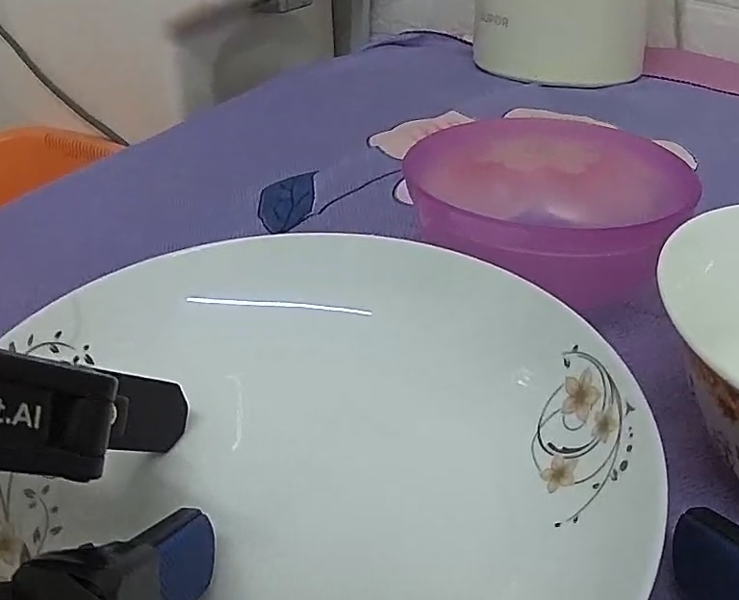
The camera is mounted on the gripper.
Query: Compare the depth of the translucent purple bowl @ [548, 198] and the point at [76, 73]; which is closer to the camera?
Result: translucent purple bowl @ [548, 198]
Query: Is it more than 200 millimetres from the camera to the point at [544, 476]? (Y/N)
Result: N
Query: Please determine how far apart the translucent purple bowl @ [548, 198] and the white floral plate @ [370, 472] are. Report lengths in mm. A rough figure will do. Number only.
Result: 150
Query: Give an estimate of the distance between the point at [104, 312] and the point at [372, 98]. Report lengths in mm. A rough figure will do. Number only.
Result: 294
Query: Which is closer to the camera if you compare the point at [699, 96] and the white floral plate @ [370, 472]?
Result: white floral plate @ [370, 472]
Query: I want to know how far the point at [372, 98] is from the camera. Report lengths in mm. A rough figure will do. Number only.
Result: 440
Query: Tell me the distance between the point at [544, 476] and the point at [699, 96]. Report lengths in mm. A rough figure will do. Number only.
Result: 396
